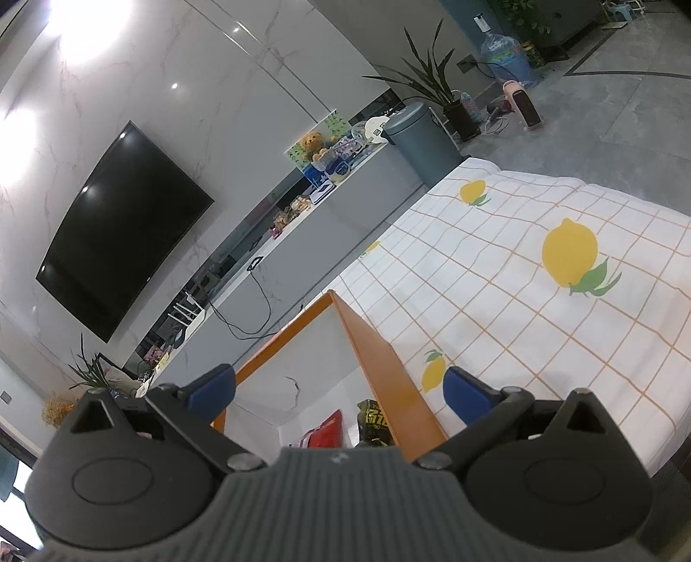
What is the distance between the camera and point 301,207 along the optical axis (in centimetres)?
166.5

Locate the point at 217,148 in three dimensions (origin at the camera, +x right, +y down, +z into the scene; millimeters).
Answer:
(-656, -759, 1506)

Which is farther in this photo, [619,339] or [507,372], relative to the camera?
[507,372]

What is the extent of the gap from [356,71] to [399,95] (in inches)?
11.25

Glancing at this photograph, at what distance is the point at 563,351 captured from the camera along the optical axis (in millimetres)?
227

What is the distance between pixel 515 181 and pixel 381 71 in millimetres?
1549

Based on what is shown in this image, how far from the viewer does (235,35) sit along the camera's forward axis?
1268 mm

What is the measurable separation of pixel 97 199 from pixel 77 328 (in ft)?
3.066

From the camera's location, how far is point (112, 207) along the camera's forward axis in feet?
4.542

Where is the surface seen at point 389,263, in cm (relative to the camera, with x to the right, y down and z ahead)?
(7.6, -4.6, 52.7)

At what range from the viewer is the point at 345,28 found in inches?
54.48

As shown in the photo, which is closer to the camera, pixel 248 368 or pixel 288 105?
pixel 248 368

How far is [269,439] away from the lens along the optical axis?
1.293ft

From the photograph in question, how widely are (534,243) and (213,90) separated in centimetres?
170.8

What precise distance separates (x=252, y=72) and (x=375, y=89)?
0.693 m

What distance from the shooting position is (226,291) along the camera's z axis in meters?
1.658

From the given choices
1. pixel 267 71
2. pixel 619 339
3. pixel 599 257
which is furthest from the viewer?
pixel 267 71

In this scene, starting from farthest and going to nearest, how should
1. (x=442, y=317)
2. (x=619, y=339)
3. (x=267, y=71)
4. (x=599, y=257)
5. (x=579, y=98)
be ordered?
(x=267, y=71)
(x=579, y=98)
(x=442, y=317)
(x=599, y=257)
(x=619, y=339)

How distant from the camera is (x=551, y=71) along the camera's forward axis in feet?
4.720

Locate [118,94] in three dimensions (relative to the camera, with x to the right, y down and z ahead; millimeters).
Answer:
(-1230, -1086, 1210)

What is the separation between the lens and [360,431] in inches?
12.11

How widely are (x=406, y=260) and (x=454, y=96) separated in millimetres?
1614

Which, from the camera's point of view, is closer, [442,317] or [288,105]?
[442,317]
